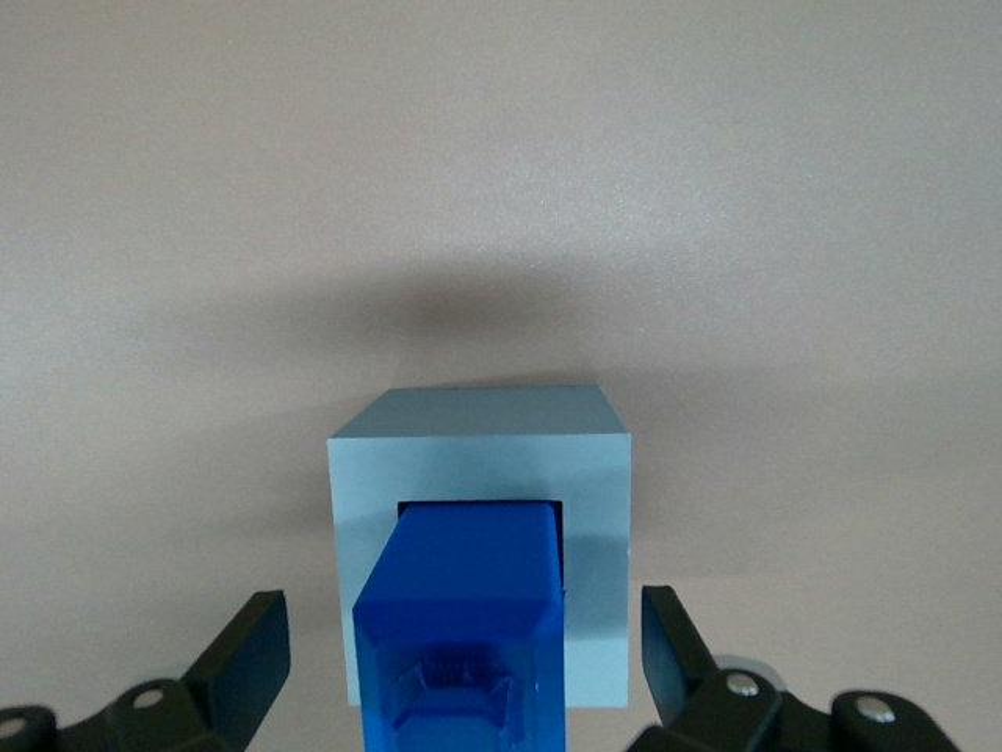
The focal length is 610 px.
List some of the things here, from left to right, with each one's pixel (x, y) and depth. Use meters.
blue plastic block: [459, 618], 0.132 m
light blue box: [567, 445], 0.181 m

